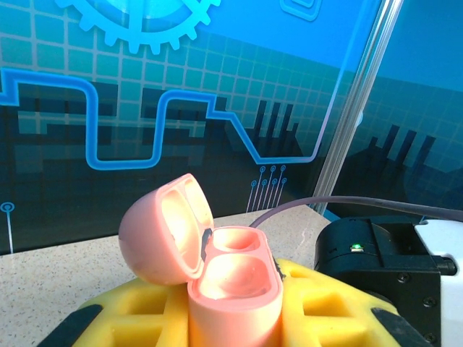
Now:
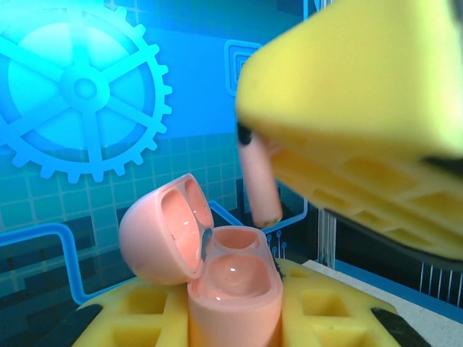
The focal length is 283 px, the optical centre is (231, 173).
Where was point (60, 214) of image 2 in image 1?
[90, 72]
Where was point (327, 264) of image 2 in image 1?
[317, 210]
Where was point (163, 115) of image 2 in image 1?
[211, 5]
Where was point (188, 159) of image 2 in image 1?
[222, 61]
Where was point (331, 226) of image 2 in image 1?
[332, 178]
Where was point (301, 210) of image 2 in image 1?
[310, 152]
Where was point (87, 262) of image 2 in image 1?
[106, 129]
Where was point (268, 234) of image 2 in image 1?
[273, 165]
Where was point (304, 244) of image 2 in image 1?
[301, 187]
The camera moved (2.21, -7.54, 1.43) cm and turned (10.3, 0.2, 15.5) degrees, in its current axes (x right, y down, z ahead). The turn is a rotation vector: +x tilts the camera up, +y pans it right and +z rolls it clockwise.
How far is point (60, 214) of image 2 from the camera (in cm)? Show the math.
Match in image 1: (90, 72)
Lens distortion: small
Corrected for the turn = (90, 72) rotated by (-10.3, -0.2, -15.5) degrees = (79, 165)
Parallax in y = 165 − 214 = -49 px
Pixels from centre = 165 − 173 = -8 px
Depth = (focal length × move down − pixels from centre × move ahead) / parallax = (283 × (-7.54) − (-8) × 1.43) / (-49) = (-2133.82 − (-11.44)) / (-49) = -2122.38 / (-49) = 43.3 cm
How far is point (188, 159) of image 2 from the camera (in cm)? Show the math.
Match in image 1: (222, 61)
Lens distortion: small
Corrected for the turn = (222, 61) rotated by (-10.3, -0.2, -15.5) degrees = (200, 122)
Parallax in y = 122 − 159 = -37 px
Pixels from centre = 122 − 173 = -51 px
Depth = (focal length × move down − pixels from centre × move ahead) / parallax = (283 × (-7.54) − (-51) × 1.43) / (-37) = (-2133.82 − (-72.93)) / (-37) = -2060.89 / (-37) = 55.7 cm
